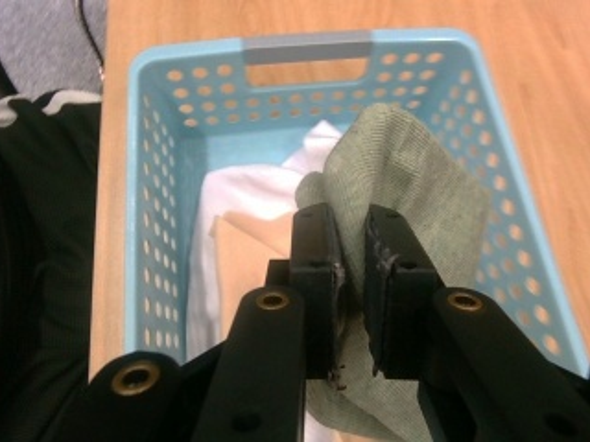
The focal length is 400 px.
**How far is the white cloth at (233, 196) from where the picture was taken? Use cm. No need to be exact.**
~28cm.

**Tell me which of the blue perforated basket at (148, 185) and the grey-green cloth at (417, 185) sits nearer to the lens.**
The grey-green cloth.

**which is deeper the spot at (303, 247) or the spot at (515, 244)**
The spot at (515, 244).

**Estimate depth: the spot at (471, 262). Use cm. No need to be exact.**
~14cm.

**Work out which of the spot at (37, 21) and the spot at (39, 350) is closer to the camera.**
The spot at (39, 350).

